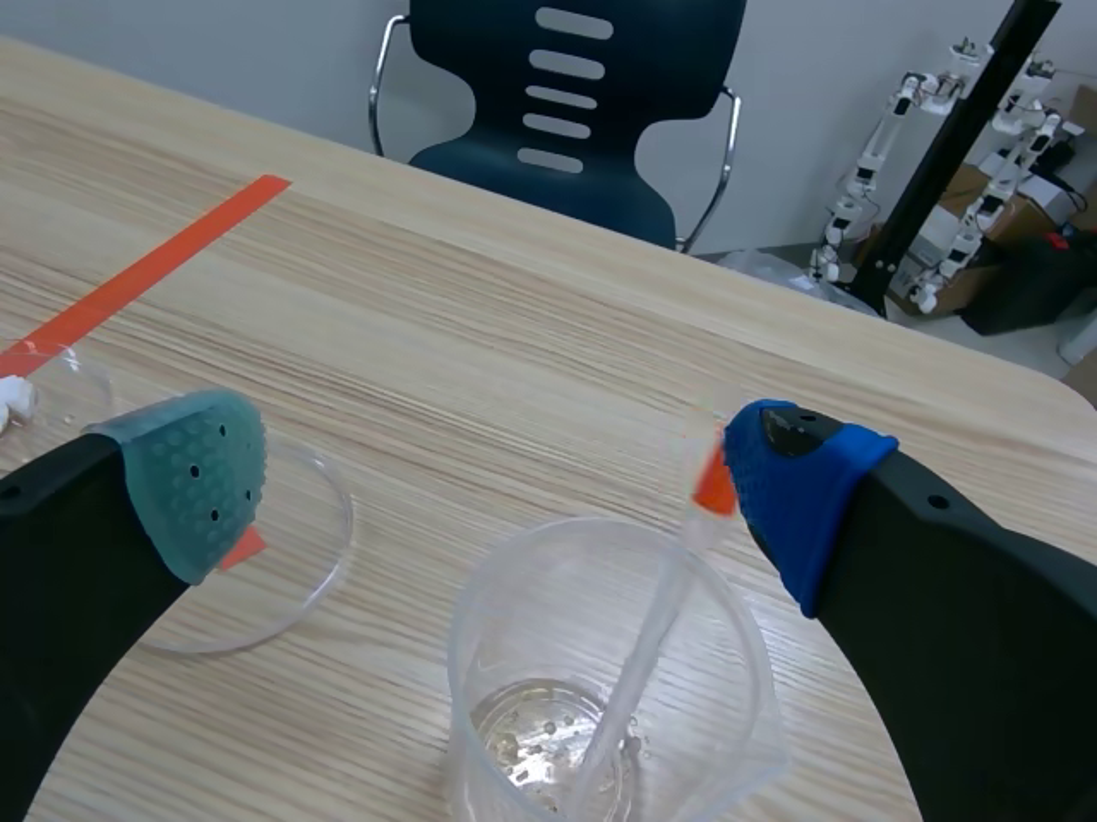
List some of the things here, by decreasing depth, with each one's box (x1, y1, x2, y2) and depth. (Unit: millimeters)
cardboard box: [888, 243, 1006, 317], 1682 mm
cardboard box: [979, 152, 1078, 226], 1677 mm
black bin: [962, 231, 1097, 336], 1637 mm
cardboard box: [939, 164, 1070, 248], 1612 mm
dark blue chair: [369, 0, 746, 252], 997 mm
orange tape strip: [0, 175, 290, 570], 314 mm
clear petri dish: [0, 348, 115, 476], 290 mm
clear petri dish: [141, 432, 353, 654], 259 mm

